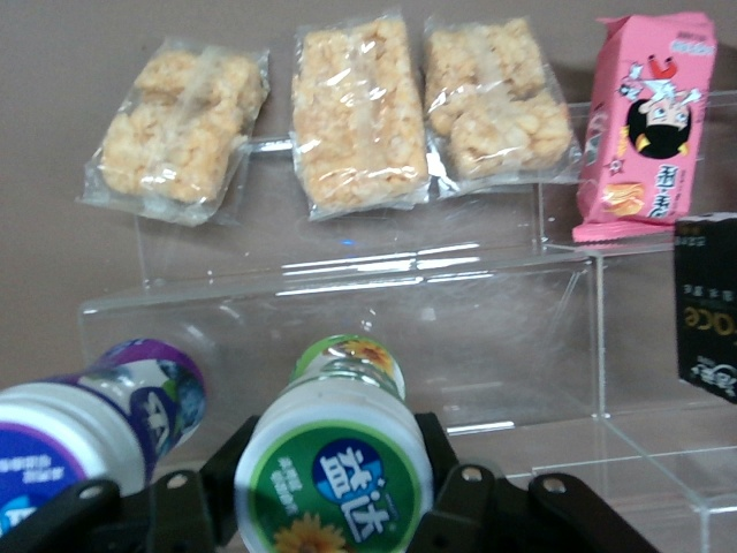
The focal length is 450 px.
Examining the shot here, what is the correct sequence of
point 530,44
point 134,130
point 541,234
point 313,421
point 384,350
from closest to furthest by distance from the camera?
point 313,421 → point 384,350 → point 134,130 → point 530,44 → point 541,234

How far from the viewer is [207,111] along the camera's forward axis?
235 mm

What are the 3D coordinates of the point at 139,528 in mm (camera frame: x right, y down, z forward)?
(-50, 54, 95)

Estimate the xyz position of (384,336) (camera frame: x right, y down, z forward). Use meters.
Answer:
(0.007, 0.038, 0.285)

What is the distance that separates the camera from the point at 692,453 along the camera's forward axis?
296mm

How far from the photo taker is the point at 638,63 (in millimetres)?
216

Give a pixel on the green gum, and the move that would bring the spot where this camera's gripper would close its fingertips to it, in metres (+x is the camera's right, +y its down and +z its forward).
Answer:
[334, 478], offset (0.000, -0.001, -0.039)

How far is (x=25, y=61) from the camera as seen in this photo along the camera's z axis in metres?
0.268

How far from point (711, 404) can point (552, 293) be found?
0.444 feet

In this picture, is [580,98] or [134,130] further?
[580,98]

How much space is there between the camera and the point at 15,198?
0.273m

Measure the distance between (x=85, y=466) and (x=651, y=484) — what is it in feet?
1.086

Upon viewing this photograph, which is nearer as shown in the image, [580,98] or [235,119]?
[235,119]

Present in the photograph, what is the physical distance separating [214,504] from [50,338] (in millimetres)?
244

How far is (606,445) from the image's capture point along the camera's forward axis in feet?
0.967

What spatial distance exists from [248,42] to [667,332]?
328 millimetres

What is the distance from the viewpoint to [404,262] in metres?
0.282

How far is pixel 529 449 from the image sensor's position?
11.56 inches
